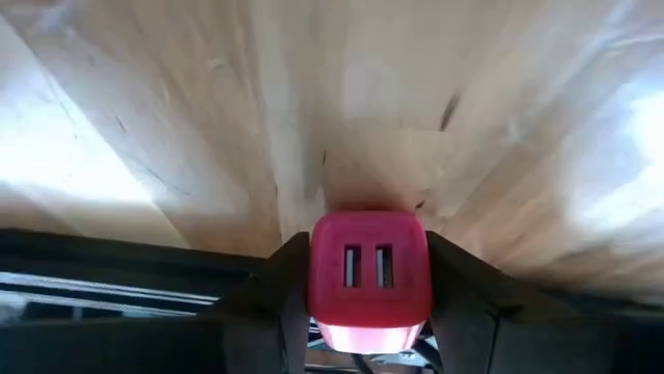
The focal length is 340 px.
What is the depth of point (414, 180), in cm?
9.6
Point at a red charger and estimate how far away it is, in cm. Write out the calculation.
Pixel: (369, 278)
Edges: (370, 211), (370, 352)
Apparent size = 352 - 211 = 141 px
Physical size: about 4.0 cm
Depth = focal length * physical size / apparent size = 340 * 4.0 / 141 = 9.6 cm
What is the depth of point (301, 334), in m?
0.091
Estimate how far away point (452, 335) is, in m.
0.083
